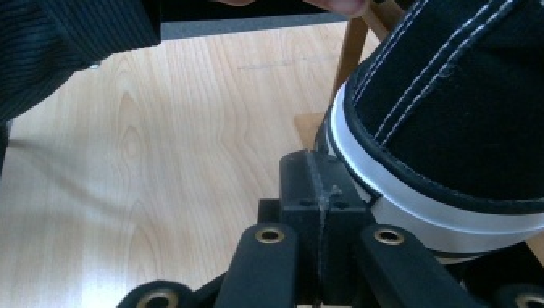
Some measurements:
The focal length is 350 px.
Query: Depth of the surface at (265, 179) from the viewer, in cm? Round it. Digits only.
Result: 36
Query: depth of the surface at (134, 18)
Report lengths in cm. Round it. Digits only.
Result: 17
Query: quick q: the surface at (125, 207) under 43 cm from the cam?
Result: yes
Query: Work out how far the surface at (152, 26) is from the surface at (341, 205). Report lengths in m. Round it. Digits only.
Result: 0.14
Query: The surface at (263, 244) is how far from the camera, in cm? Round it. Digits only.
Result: 7
